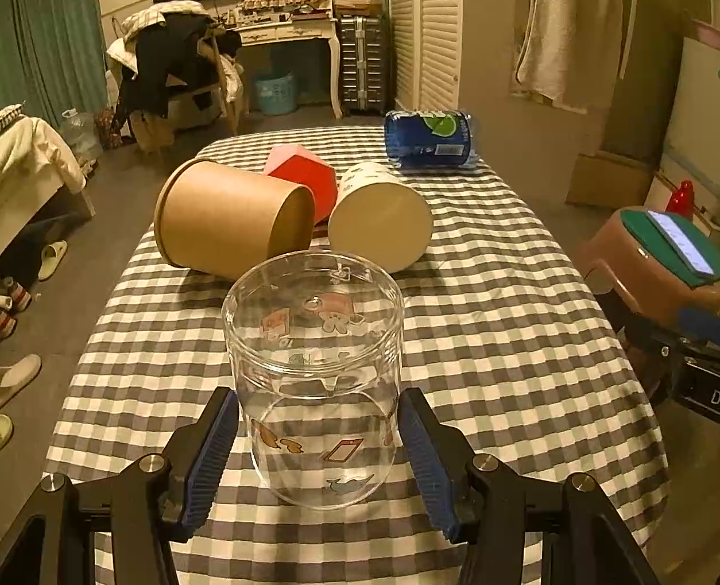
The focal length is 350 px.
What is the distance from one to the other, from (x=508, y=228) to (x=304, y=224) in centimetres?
19.1

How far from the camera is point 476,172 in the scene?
39.6 cm

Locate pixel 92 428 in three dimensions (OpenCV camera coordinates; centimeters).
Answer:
(-15.6, 8.1, 15.3)

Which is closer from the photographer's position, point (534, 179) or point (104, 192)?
point (534, 179)

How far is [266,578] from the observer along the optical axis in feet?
0.36

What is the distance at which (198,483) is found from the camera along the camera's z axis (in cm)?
7.0

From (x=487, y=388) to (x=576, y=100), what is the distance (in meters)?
1.44

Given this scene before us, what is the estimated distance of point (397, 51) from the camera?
1.97m

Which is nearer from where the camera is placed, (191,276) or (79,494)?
(79,494)

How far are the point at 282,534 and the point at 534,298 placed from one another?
8.70 inches

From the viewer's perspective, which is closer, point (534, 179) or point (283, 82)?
point (534, 179)

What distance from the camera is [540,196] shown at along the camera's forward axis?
1403mm

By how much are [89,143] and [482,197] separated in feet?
9.04

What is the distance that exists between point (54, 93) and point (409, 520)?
12.580 feet

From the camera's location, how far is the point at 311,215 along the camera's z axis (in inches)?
9.78

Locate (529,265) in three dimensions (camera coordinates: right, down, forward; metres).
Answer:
(0.142, -0.023, 0.271)

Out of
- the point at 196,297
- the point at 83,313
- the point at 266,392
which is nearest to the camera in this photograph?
the point at 266,392

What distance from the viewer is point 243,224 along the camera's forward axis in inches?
7.82

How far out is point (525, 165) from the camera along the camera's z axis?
1293mm

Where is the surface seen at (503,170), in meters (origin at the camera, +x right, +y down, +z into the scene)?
(0.601, -0.499, 1.317)

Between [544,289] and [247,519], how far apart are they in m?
0.25

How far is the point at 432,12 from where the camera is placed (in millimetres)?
1254

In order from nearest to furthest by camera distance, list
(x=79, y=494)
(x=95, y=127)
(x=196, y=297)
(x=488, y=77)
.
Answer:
(x=79, y=494) → (x=196, y=297) → (x=488, y=77) → (x=95, y=127)
